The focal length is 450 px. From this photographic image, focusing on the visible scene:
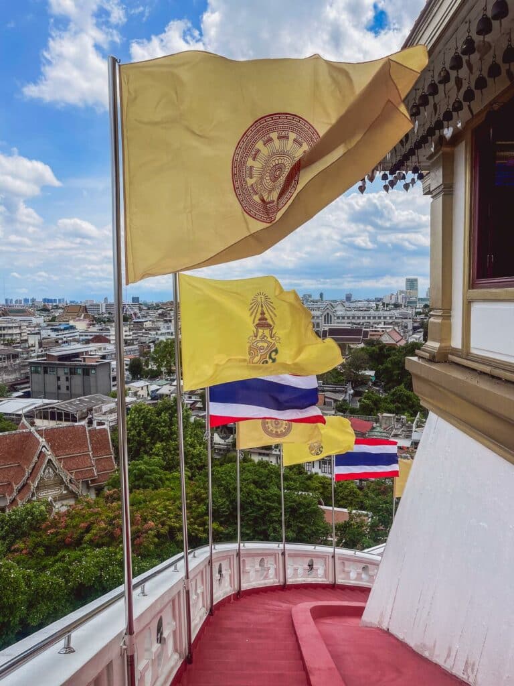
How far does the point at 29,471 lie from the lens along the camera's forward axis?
61.7 ft

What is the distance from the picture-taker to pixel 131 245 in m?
2.51

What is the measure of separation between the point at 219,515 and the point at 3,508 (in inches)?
367

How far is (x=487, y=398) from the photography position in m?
2.99

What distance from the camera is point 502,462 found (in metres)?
3.03

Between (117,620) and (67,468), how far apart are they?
20.8 metres

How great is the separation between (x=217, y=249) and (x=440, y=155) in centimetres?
269

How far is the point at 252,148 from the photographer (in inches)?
97.2

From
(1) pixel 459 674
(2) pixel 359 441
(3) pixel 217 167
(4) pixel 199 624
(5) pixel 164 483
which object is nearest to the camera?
(3) pixel 217 167

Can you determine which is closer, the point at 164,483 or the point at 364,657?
the point at 364,657

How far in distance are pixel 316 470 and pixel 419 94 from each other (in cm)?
2466

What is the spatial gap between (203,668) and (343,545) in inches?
507

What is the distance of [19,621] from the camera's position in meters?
10.2

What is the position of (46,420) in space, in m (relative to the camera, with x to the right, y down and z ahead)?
(-16.48, 6.05, 34.91)

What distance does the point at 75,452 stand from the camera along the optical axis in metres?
21.8

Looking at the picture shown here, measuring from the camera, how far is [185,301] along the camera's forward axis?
4297mm

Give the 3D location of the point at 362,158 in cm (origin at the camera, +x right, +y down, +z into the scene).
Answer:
(53, -93, 226)

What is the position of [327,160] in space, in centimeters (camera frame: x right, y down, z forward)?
(36, -93, 228)

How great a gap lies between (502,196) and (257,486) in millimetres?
15721

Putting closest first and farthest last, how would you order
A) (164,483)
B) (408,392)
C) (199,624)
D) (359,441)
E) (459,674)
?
(459,674)
(199,624)
(359,441)
(164,483)
(408,392)

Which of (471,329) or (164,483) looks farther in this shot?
(164,483)

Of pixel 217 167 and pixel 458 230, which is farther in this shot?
pixel 458 230

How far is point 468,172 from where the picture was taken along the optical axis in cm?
374
